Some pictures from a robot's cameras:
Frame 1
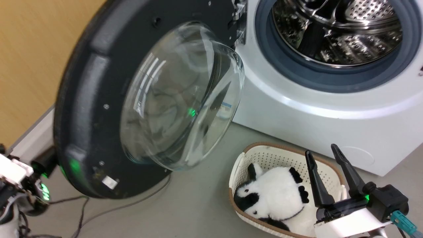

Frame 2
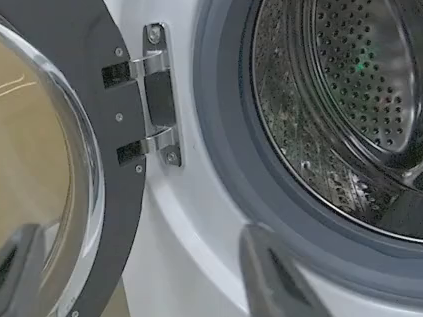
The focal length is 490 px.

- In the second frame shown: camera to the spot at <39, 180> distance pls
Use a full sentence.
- The image puts the spot at <39, 180> at a depth of 15.8 inches.
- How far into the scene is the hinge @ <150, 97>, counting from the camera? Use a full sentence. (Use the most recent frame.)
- Seen from the camera, the hinge @ <150, 97> lies at a depth of 18.6 inches.
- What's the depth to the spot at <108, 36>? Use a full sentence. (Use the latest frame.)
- The camera is separated from the spot at <108, 36> by 16.9 inches.
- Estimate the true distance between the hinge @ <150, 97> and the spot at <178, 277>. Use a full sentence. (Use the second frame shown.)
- The actual distance between the hinge @ <150, 97> and the spot at <178, 277> is close to 8.3 inches.
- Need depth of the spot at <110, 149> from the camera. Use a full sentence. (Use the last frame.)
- The spot at <110, 149> is at a depth of 17.6 inches.
